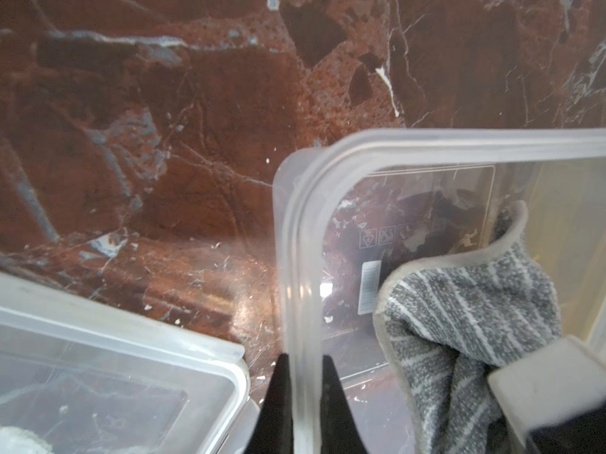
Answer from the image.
Q1. Would you say point column 281, row 393 is behind point column 465, row 92, depth-wise, from the camera's view?
A1. no

Q2. Estimate the distance between the camera and point column 521, row 274. Use cm. Just the number.
A2. 12.7

Q3. Where in the image can you see a grey cloth?
A3. column 472, row 311

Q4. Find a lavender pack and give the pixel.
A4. no lavender pack in view

